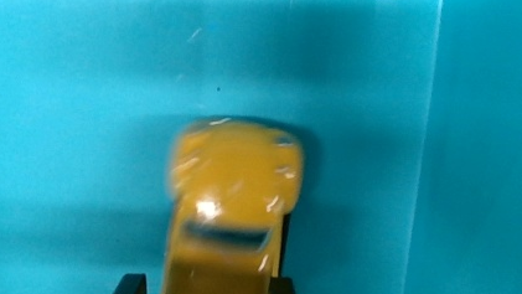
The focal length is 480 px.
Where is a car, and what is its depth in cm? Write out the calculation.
Position in the image: (234, 168)
Edge pixels: (166, 251), (279, 268)
Apparent span = √((279 − 166)² + (268 − 251)²) = 114 px
True span ≈ 3.9 cm
Distance = focal length × true span ÷ apparent span = 480 × 3.9 ÷ 114 = 16.4 cm
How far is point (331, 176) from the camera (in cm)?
20.7
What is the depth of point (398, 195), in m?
0.210
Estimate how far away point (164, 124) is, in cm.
20.3
